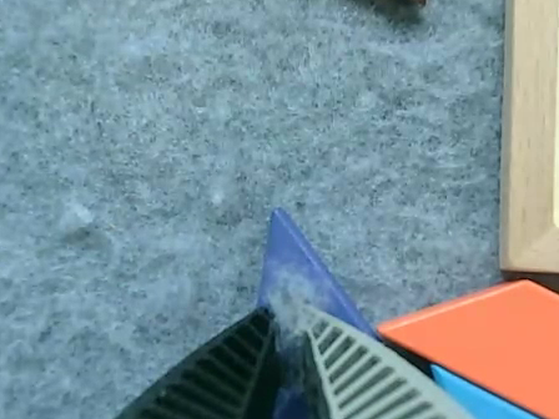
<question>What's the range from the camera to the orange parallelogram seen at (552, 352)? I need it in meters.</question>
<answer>The depth is 0.113 meters.</answer>
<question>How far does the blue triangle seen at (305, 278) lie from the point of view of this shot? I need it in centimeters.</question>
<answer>About 12.5 centimeters.</answer>
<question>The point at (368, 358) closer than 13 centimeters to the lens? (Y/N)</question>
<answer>Y</answer>
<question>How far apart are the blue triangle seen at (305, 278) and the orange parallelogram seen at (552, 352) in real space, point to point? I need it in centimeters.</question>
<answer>Estimated: 5.4 centimeters.</answer>
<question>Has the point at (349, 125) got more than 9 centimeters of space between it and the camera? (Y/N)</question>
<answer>Y</answer>
